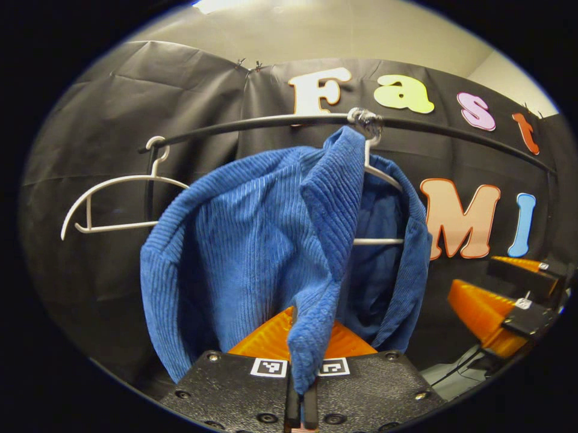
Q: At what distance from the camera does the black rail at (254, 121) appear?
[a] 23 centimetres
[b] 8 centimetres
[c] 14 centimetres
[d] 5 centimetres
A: [a] 23 centimetres
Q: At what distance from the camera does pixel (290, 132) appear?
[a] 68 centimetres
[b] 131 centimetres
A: [a] 68 centimetres
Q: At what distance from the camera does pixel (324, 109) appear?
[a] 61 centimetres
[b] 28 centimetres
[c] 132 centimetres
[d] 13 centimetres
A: [a] 61 centimetres
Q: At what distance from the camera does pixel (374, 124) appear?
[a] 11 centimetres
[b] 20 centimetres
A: [b] 20 centimetres
